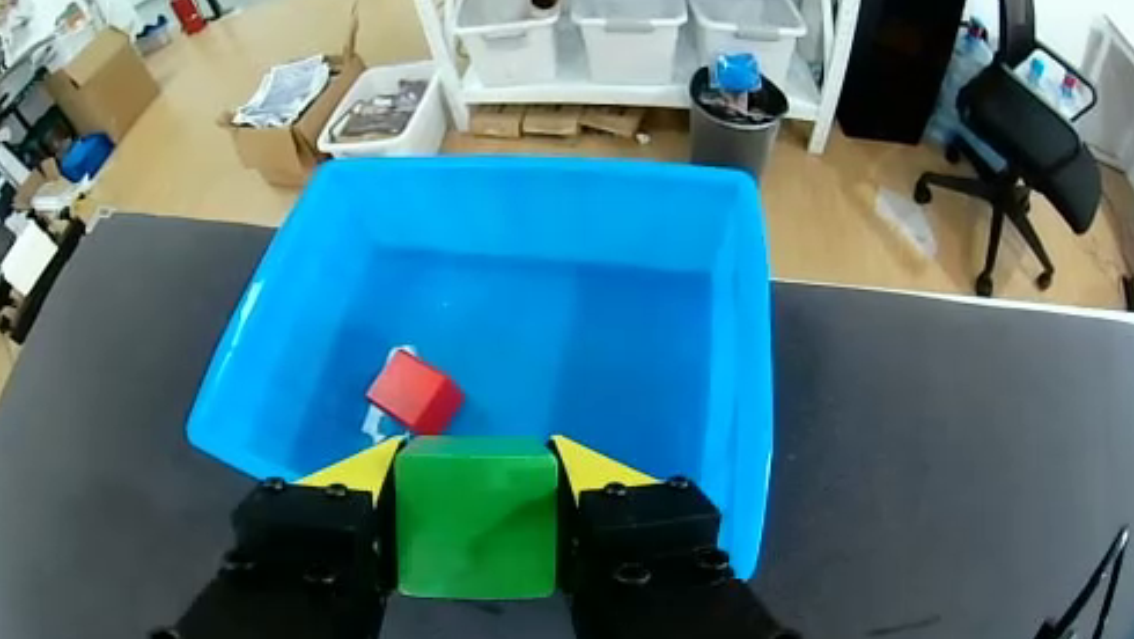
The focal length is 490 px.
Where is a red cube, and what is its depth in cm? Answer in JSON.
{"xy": [413, 394], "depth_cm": 20.9}
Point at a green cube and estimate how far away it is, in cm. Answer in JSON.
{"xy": [475, 517], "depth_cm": 9.0}
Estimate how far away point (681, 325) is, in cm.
23.0
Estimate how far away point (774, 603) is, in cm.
14.5
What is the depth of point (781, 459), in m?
0.183
